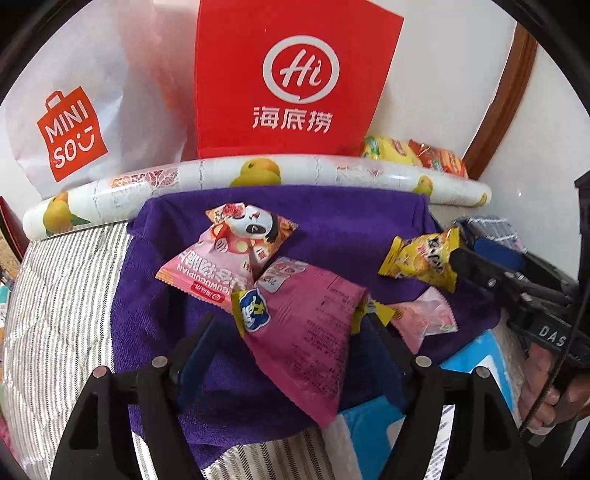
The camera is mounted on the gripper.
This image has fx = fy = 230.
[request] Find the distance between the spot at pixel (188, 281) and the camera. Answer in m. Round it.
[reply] 0.15
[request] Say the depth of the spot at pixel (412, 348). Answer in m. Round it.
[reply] 0.15
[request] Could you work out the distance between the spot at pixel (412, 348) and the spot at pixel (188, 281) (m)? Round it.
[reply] 0.18
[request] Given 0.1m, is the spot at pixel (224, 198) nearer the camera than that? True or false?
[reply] False.
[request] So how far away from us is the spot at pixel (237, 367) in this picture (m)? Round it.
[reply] 0.14
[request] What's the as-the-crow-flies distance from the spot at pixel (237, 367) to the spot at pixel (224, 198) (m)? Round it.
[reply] 0.16
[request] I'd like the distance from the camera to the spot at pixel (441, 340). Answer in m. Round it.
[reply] 0.16
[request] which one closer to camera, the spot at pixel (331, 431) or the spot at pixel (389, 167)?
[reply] spot at pixel (331, 431)
